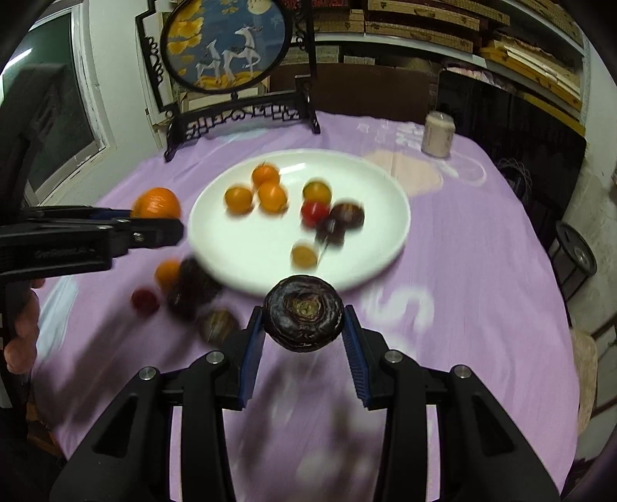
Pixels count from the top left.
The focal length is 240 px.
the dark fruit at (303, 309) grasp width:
38 mm.
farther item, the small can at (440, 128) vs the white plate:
The small can.
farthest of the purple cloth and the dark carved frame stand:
The dark carved frame stand.
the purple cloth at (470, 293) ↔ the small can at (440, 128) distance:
341 mm.
